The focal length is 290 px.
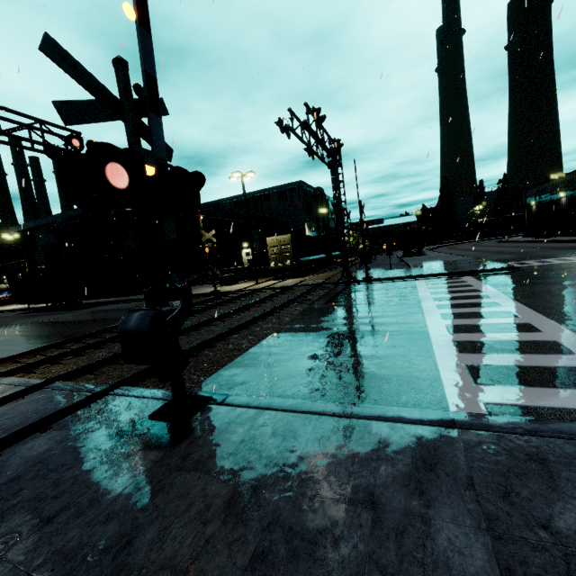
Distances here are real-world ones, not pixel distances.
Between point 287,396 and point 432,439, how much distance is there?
8.28ft

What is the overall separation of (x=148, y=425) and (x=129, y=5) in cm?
611

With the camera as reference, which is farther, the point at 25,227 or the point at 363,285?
the point at 25,227

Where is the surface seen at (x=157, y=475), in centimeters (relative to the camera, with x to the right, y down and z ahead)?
(-143, 206, 315)

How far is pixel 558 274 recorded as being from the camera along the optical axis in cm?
1321

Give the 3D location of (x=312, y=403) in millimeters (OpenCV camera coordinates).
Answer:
(360, 1682, 4188)

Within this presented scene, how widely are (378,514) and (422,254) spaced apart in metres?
41.6

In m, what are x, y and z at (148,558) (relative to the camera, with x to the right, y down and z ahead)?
(-1.09, 2.11, 2.25)

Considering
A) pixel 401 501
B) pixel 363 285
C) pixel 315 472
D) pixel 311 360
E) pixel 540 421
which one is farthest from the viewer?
pixel 363 285

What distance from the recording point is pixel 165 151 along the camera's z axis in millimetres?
4609

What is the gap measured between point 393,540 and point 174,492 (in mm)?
2069

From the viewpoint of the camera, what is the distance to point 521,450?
2848 mm

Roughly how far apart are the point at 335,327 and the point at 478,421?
19.6 feet

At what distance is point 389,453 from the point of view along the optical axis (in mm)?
3043

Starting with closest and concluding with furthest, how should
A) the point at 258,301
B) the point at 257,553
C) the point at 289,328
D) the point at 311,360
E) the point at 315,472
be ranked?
the point at 257,553, the point at 315,472, the point at 311,360, the point at 289,328, the point at 258,301

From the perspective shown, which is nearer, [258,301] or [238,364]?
[238,364]

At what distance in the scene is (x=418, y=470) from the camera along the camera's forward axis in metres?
2.77

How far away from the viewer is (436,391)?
4645 millimetres

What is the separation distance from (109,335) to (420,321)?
39.5ft

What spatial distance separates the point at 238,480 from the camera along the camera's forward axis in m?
2.94

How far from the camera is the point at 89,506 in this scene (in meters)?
2.85

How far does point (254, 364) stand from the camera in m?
6.84

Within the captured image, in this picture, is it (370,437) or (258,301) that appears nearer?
(370,437)
